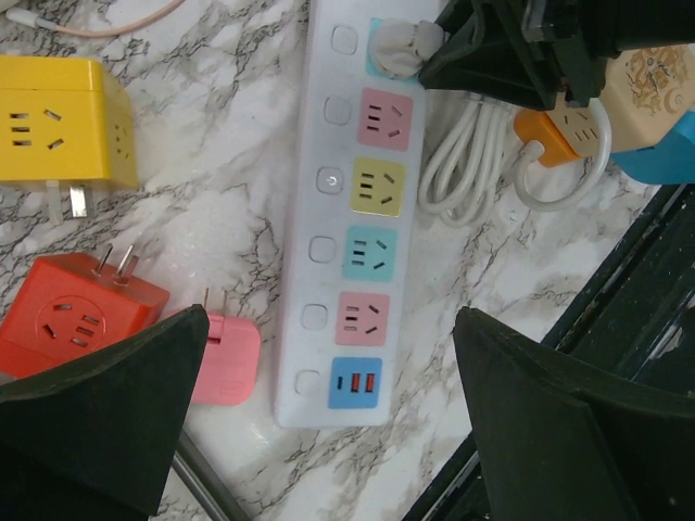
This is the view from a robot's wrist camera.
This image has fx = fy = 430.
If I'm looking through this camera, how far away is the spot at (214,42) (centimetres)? about 27.1 cm
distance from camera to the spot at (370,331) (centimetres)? about 27.0 cm
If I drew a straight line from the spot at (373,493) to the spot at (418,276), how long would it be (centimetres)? about 16.7 cm
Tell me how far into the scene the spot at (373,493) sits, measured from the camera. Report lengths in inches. about 12.5 in
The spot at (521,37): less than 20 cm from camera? yes
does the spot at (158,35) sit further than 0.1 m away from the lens yes
